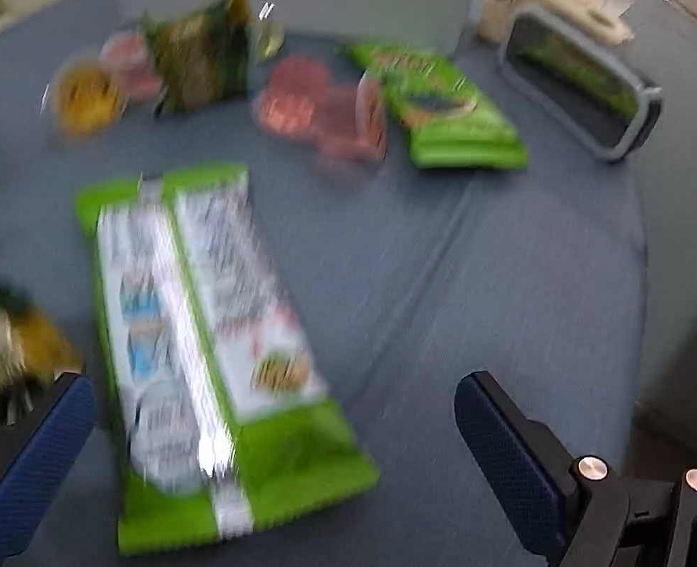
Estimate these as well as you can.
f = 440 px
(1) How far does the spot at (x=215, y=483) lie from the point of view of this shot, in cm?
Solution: 10.7
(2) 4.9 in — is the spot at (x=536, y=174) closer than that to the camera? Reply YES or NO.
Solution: NO.
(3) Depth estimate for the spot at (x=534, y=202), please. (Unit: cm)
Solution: 23.3
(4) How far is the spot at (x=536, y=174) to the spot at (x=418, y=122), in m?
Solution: 0.090
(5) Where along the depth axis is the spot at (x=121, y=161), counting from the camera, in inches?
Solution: 7.6
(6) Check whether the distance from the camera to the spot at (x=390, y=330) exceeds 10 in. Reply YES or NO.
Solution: NO.
